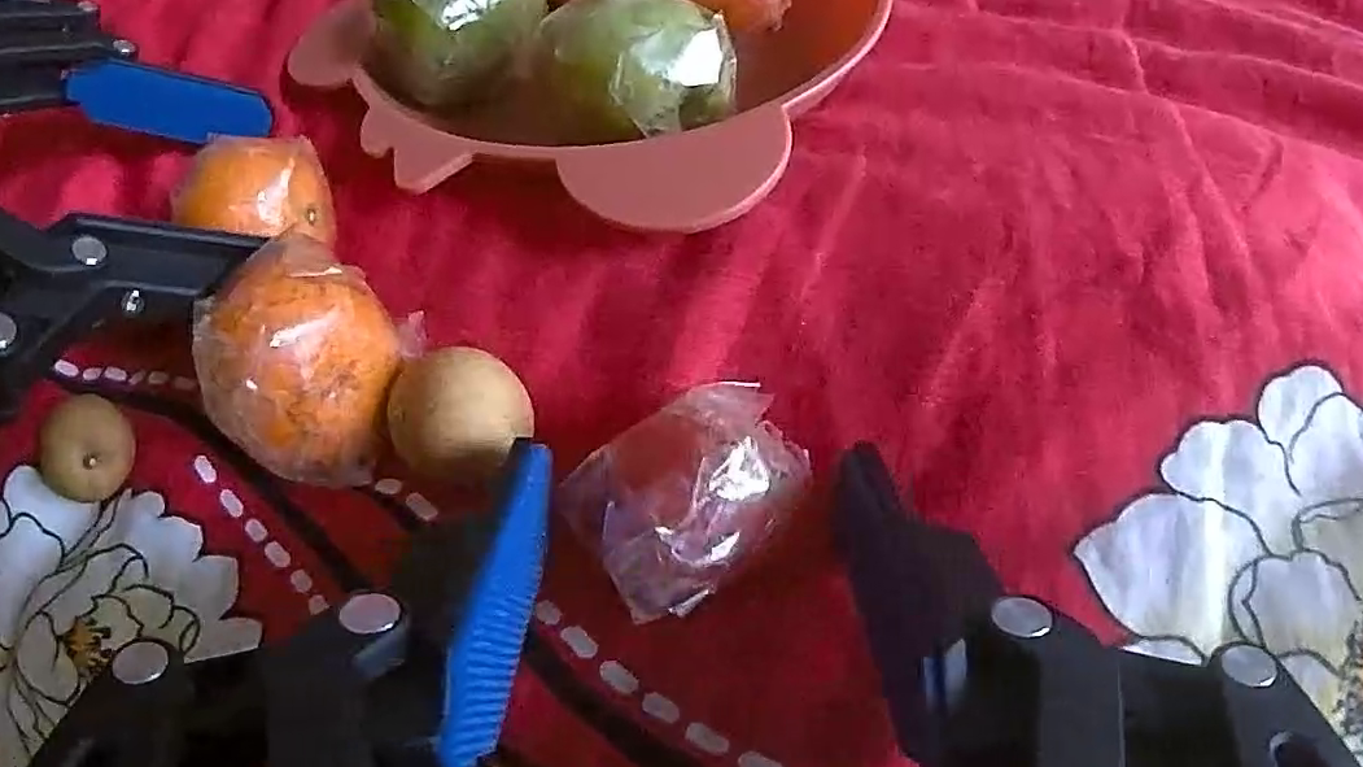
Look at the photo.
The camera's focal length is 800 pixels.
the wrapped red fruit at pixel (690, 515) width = 3.2 cm
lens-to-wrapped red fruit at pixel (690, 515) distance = 10.3 cm
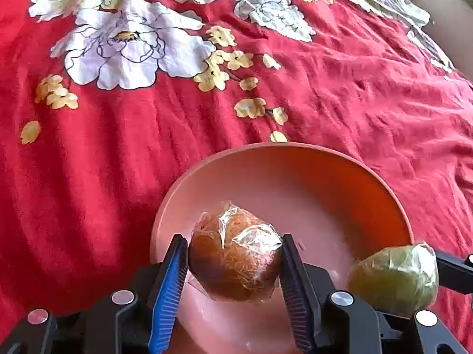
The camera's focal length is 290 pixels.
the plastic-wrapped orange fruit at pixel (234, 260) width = 3.5 cm
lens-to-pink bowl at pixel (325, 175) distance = 18.2 cm
